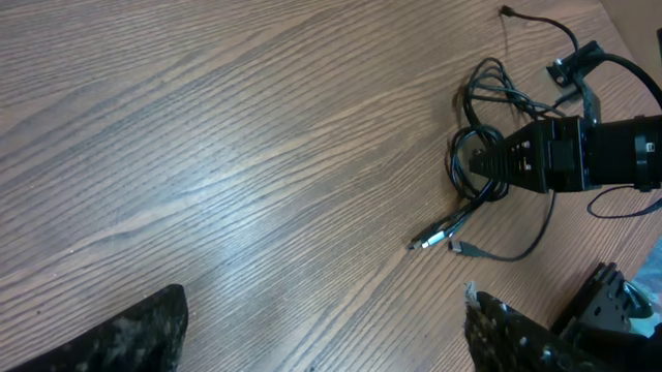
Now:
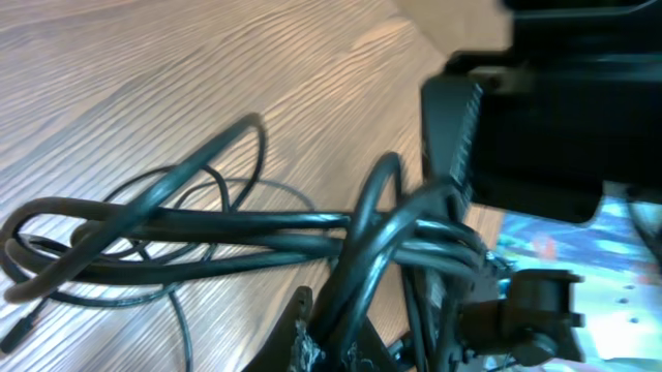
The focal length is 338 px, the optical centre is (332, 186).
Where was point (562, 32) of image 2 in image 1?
moved
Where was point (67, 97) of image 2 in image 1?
[269, 17]
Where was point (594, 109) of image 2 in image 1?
moved
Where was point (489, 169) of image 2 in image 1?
moved
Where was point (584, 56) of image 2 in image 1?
moved
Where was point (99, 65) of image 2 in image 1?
out of view
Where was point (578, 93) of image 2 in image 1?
moved
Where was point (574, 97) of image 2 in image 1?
moved
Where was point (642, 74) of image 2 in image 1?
moved
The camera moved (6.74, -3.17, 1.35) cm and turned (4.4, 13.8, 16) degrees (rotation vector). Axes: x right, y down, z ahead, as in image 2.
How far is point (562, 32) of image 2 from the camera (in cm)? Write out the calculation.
In image 1: it moved, so can't triangulate
Depth: about 12.4 cm
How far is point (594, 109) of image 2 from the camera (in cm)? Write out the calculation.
In image 1: it moved, so can't triangulate
Depth: about 11.7 cm
